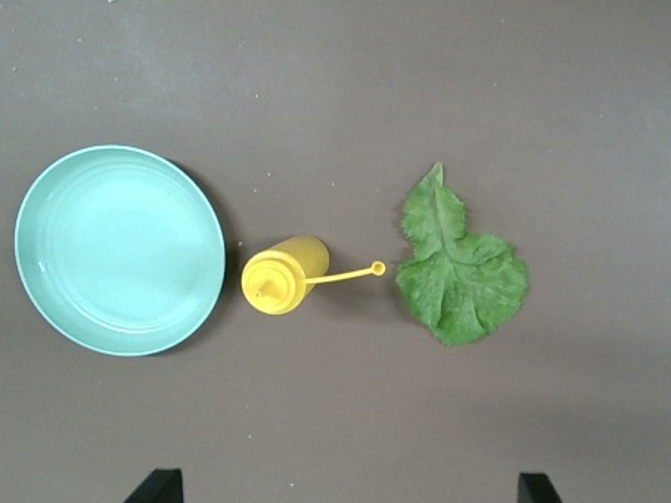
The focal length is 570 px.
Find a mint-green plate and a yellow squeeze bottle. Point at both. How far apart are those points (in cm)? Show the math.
Mint-green plate: at (118, 235), depth ≈ 54.6 cm
Yellow squeeze bottle: at (286, 272), depth ≈ 40.2 cm
Offset in the image plane ≈ 19.2 cm
Depth offset = 54.6 - 40.2 = 14.4 cm
Total distance = √(offset in the image plane² + depth offset²) = √(19.2² + 14.4²) = 24.0 cm
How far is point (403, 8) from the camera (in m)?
0.511
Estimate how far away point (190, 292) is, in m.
0.548
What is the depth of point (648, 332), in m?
0.556
